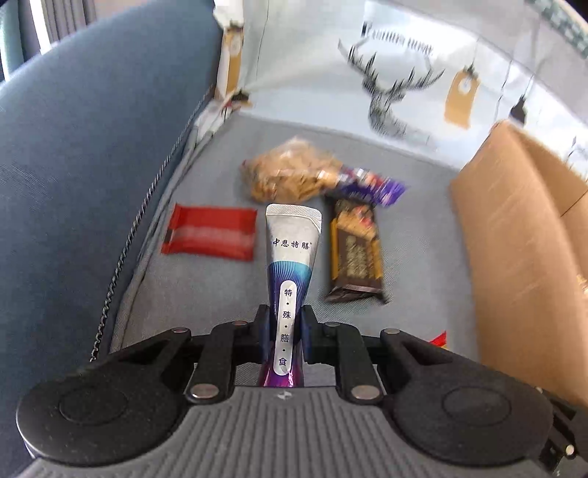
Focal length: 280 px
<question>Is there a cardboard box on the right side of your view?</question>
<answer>Yes, there is.</answer>
<question>I'd like the distance from the camera to the point at pixel [370, 184]. (in mm) Number only.</question>
<answer>256</answer>
<question>Can you tell how far the point at pixel [290, 172] is from the camera? (in mm) Number only.</question>
<answer>240</answer>
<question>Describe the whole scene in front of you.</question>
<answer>Your black gripper is holding a slim white, blue and purple packet upright over a grey surface. Beyond it lie a red packet, a dark packet with gold markings and a crinkly golden-brown packet with a purple end. A blue-grey fabric side is on the left, an open cardboard box is on the right, and a white cloth printed with a deer's head is at the back.</answer>
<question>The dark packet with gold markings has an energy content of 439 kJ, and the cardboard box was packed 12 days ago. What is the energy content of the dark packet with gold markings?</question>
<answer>Its energy content is 439 kJ.</answer>
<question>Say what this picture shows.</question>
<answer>A black robotic gripper holds a slim, colourful packet above a grey surface with several other wrapped packets, between a blue-grey fabric side and a cardboard box.</answer>
